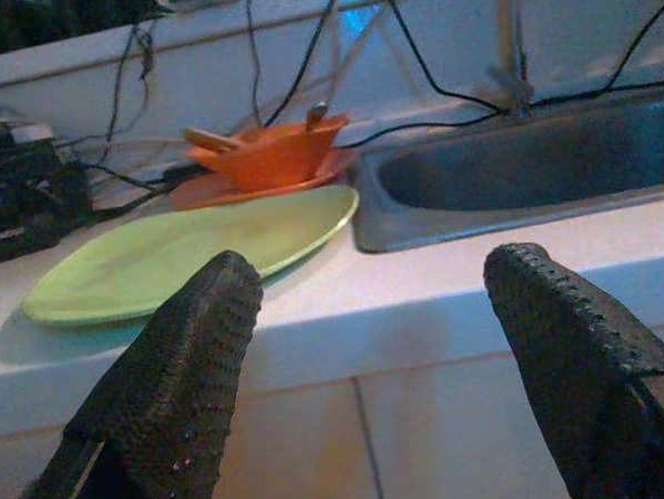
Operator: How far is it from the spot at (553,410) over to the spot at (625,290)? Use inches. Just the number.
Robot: 7.1
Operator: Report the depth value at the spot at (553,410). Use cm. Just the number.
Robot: 7.6
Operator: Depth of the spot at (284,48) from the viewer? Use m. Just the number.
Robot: 0.641
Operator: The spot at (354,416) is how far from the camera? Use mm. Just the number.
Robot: 262
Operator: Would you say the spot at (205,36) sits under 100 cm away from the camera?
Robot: yes
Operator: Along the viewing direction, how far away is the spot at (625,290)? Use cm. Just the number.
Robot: 22.0
